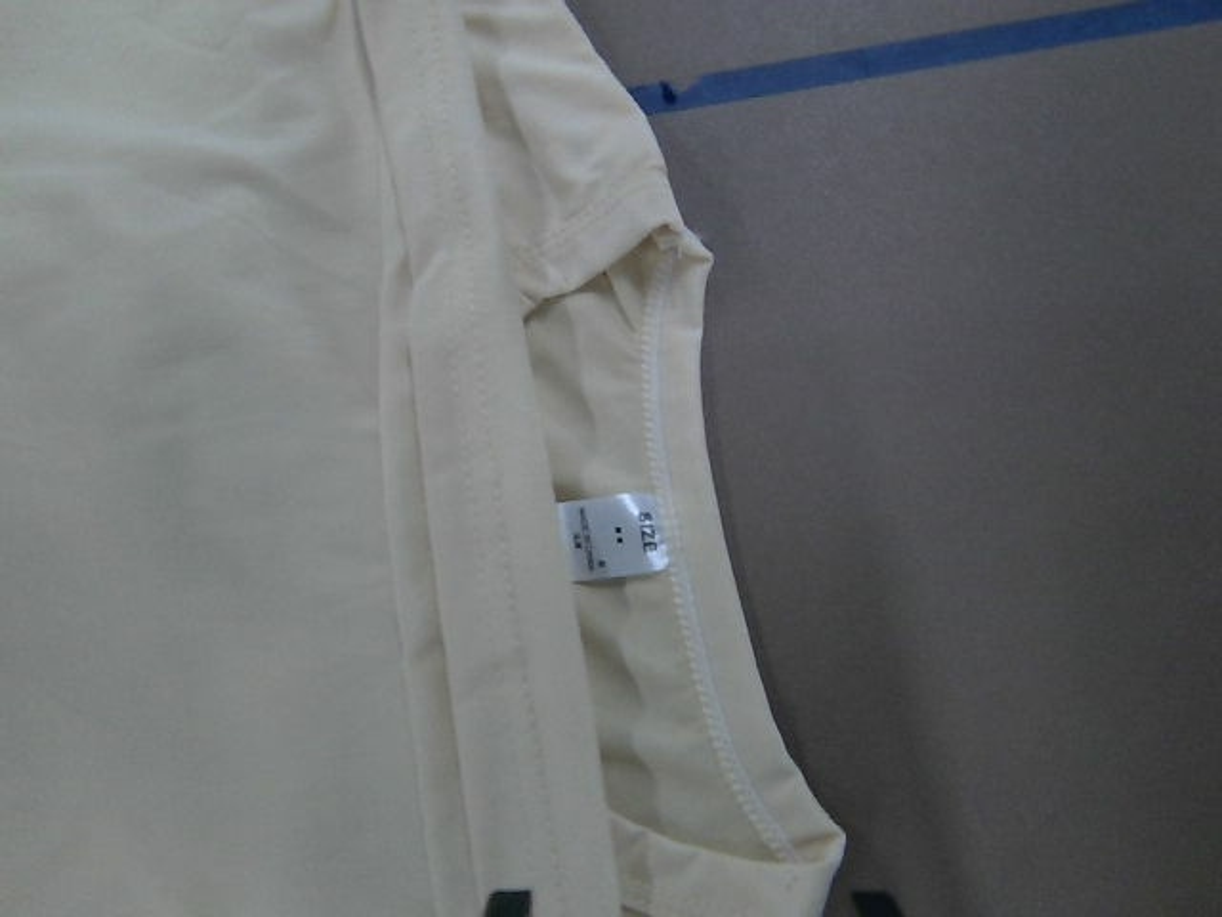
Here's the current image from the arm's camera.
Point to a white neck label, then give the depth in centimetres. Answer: (617,545), 22.3 centimetres
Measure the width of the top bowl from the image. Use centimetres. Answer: can't see any top bowl
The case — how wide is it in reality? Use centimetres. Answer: not in the image
